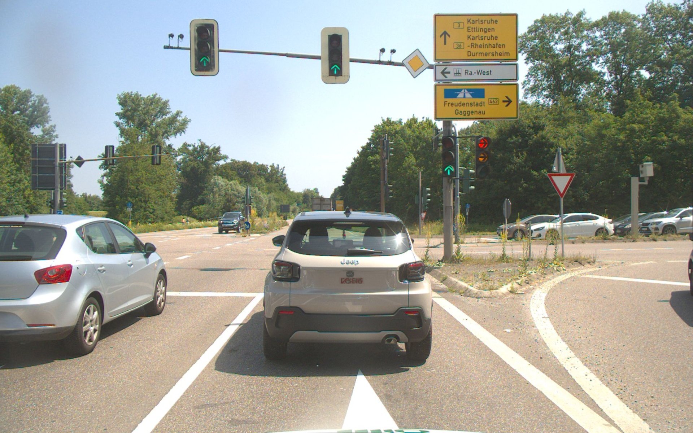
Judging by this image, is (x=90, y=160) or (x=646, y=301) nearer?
(x=646, y=301)

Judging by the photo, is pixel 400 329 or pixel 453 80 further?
pixel 453 80

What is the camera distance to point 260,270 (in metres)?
16.0

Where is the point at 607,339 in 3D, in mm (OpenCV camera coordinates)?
(3249, 1526, 7410)

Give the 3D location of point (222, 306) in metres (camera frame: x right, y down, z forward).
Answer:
(-2.12, 1.46, 9.54)

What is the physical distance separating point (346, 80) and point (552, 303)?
884cm

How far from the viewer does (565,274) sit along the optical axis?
14557mm

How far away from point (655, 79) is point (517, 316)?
60.4 meters

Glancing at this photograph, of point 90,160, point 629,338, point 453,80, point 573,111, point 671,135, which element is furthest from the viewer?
point 573,111

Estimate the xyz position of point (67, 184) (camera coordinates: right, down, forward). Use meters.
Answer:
(-19.94, -1.87, 40.83)

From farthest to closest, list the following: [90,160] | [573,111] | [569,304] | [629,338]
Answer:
[573,111] → [90,160] → [569,304] → [629,338]

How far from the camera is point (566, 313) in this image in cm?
919

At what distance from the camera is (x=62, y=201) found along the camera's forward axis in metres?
40.4

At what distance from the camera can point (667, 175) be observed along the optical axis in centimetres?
4869

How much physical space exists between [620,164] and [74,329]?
54398 millimetres

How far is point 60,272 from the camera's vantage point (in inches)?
226

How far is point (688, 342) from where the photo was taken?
7.21m

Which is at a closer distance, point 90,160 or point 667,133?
point 90,160

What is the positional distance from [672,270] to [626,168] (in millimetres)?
37539

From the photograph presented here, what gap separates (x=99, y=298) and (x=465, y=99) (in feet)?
40.9

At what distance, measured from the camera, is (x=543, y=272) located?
14028 mm

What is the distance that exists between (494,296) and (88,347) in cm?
715

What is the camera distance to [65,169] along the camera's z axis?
4083 centimetres
